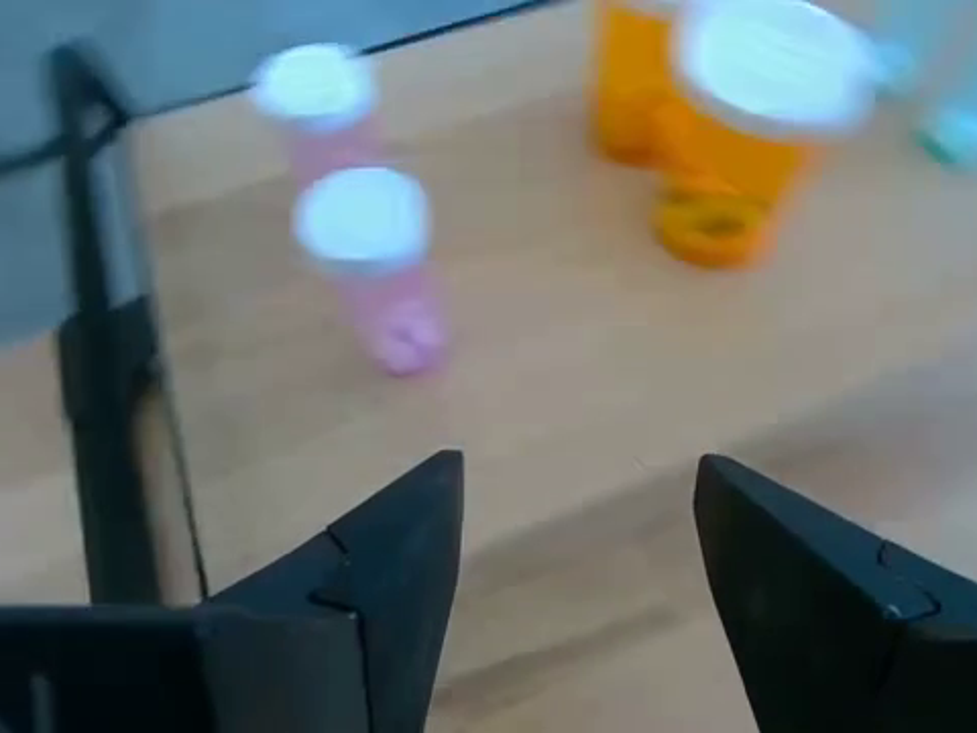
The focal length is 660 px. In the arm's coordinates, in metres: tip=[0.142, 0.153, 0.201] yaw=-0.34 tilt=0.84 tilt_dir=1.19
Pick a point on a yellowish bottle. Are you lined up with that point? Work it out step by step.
Yellowish bottle: pixel (631, 64)
Spot straight below the gripper: (527, 639)
Offset right in the picture ≈ 0.029 m
Offset up in the picture ≈ 0.167 m
Picture right, in the arm's axes = (cos(yaw), sin(yaw)) = (cos(-0.34), sin(-0.34)) = (0.943, -0.333)
Picture up, in the arm's axes = (-sin(yaw), cos(yaw)) = (0.333, 0.943)
Move = offset right × picture right + offset up × picture up = 0.029 × (0.943, -0.333) + 0.167 × (0.333, 0.943) = (0.083, 0.148) m
Goal = tip + move = (0.142, 0.153) + (0.083, 0.148) = (0.225, 0.301) m
Distance to move = √(0.083² + 0.148²) = 0.170 m
Lined up (within 0.02 m)? 0.170 ≥ 0.02, so no
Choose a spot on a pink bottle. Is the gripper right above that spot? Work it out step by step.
Pink bottle: pixel (361, 222)
Spot straight below the gripper: (527, 639)
Offset right in the picture ≈ -0.047 m
Offset up in the picture ≈ 0.066 m
Picture right, in the arm's axes = (cos(yaw), sin(yaw)) = (cos(-0.34), sin(-0.34)) = (0.943, -0.333)
Picture up, in the arm's axes = (-sin(yaw), cos(yaw)) = (0.333, 0.943)
Move = offset right × picture right + offset up × picture up = -0.047 × (0.943, -0.333) + 0.066 × (0.333, 0.943) = (-0.022, 0.078) m
Goal = tip + move = (0.142, 0.153) + (-0.022, 0.078) = (0.120, 0.231) m
Distance to move = √((-0.022)² + 0.078²) = 0.081 m
Lined up (within 0.02 m)? 0.081 ≥ 0.02, so no
